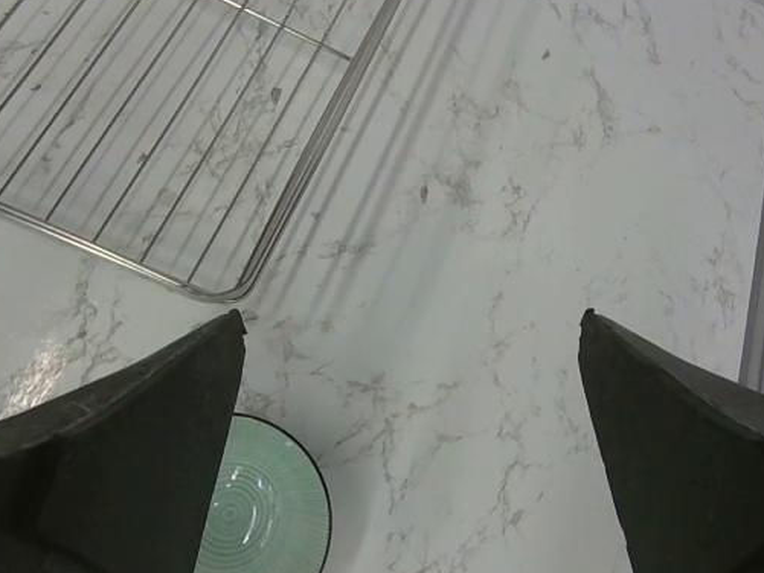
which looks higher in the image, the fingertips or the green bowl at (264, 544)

The fingertips.

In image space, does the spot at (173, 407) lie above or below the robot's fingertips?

Below.

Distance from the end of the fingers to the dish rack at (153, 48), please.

36.6 cm.

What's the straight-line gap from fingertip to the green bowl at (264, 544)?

23.0 cm.

